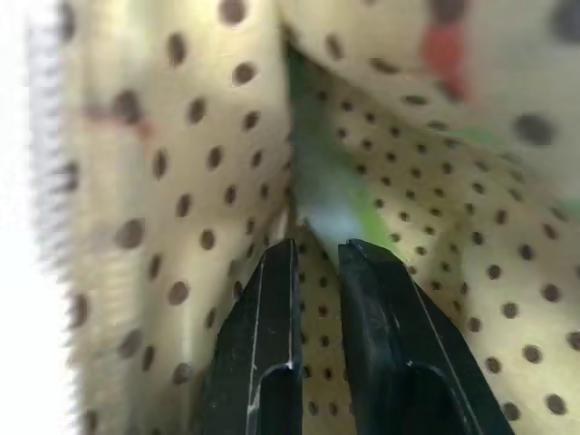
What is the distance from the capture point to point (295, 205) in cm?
11.8

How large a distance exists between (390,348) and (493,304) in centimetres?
4.1

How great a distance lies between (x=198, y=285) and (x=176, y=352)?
0.50 inches

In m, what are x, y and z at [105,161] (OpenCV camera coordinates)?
(-0.026, -0.008, 0.052)

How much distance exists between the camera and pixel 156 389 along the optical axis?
6.2 cm

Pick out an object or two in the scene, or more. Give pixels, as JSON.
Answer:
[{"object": "green-capped marker", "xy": [330, 195]}]

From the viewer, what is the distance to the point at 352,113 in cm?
11.4

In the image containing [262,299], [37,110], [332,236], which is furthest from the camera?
[332,236]

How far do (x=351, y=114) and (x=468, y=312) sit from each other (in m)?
0.07

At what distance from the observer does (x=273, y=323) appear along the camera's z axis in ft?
0.21

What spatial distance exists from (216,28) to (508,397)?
9.5 centimetres

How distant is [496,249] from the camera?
0.09 m

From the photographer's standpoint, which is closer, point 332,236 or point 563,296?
point 563,296

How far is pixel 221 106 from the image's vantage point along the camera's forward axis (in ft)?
0.21

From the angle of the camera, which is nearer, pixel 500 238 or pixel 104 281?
pixel 104 281

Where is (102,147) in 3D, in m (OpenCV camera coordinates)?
(-0.027, -0.010, 0.052)

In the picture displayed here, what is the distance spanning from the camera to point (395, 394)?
6.0cm

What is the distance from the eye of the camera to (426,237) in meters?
0.12
